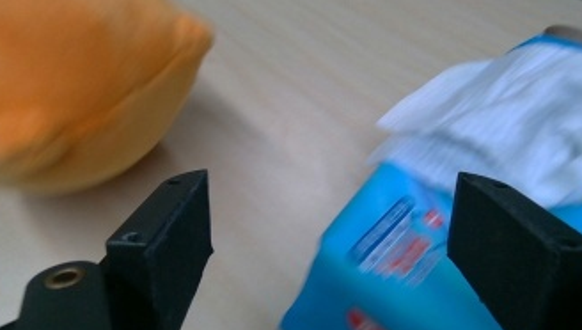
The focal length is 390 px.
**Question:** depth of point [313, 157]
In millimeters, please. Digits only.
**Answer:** 241

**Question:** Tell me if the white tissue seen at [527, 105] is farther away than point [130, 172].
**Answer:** No

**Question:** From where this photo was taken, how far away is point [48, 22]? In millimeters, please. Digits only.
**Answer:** 150

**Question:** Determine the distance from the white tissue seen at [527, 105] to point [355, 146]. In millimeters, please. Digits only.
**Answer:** 104

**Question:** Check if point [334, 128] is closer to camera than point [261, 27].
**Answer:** Yes

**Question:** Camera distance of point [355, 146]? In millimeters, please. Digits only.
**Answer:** 247

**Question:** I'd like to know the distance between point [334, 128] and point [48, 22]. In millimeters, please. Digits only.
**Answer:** 167

